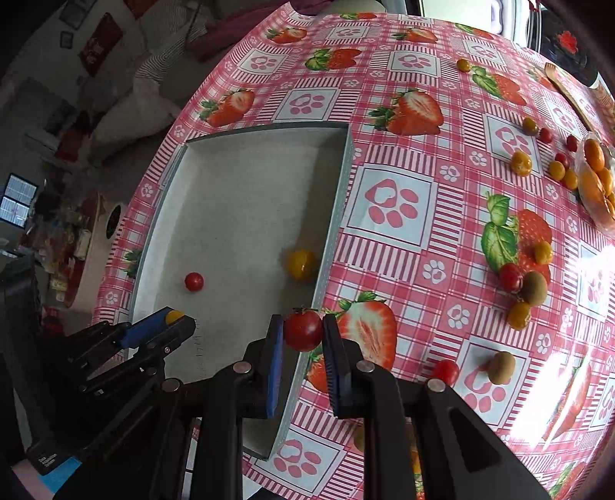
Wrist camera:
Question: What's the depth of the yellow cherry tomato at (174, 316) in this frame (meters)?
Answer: The yellow cherry tomato at (174, 316) sits 0.176m from the camera.

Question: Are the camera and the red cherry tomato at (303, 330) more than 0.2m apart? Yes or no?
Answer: no

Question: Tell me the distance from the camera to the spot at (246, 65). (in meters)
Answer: The spot at (246, 65) lies at roughly 0.294m from the camera.

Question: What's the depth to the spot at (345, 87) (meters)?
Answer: Looking through the camera, the spot at (345, 87) is about 0.235m away.

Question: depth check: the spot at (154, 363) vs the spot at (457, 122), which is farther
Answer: Between the spot at (154, 363) and the spot at (457, 122), the more distant from the lens is the spot at (457, 122).

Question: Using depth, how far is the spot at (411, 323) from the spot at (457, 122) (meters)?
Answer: Taking depth into account, the spot at (411, 323) and the spot at (457, 122) are 0.211m apart.

